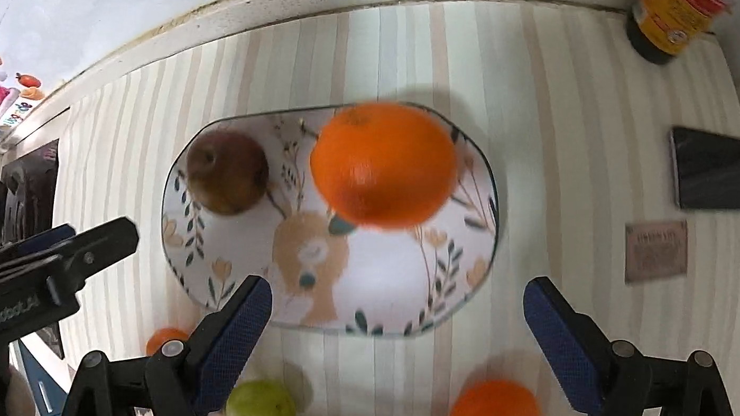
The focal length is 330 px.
(1) To help someone find the green apple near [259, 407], should I tell them to look right of the brown card near [655, 248] in the image?
Solution: No.
(2) In image pixel coordinates, with x growing rightward, does the green apple have a larger x value than the brown card near [655, 248]?
Solution: No.
(3) Suppose the image is a map with north at the bottom. Is the green apple north of the brown card near [655, 248]?
Solution: Yes.
(4) For a loop over y counting up from 0 in top-left-origin pixel coordinates, which is reached first, the large orange near [382, 162] or the brown card near [655, 248]?
Solution: The large orange.
